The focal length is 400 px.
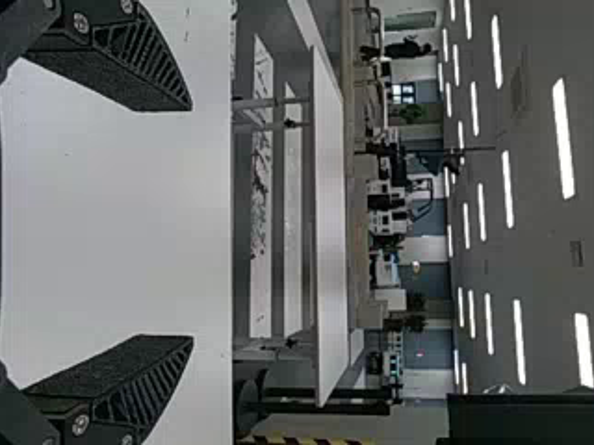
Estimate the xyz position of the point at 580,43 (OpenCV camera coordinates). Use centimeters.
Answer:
(268.3, -170.6, 353.4)

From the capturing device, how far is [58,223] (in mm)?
355

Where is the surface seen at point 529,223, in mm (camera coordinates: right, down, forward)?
(3197, 14, 5223)

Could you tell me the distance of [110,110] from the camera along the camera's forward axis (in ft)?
1.376

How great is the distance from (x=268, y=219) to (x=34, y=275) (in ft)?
9.062

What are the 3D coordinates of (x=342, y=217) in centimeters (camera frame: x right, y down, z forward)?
(20.1, -2.0, 174.9)

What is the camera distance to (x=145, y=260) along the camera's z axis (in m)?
0.462

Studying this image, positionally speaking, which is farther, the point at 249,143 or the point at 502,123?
the point at 502,123

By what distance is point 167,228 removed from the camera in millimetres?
503

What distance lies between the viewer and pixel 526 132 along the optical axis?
5.280 m

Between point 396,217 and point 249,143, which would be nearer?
point 249,143

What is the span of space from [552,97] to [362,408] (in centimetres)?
405.8

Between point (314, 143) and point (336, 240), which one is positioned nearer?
point (314, 143)

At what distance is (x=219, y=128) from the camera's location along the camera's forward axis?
0.648 metres

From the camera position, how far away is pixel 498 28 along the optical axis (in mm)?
6344

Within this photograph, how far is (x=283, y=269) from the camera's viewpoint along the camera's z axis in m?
3.371

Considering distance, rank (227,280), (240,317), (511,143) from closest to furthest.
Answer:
(227,280) → (240,317) → (511,143)

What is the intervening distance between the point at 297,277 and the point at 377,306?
11.642 ft

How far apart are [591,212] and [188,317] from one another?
406.2 cm

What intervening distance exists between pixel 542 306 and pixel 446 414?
308.9 cm

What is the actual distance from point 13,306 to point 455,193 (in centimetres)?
1026.5

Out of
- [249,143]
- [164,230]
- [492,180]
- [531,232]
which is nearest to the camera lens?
[164,230]

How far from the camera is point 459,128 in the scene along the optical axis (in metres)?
8.928
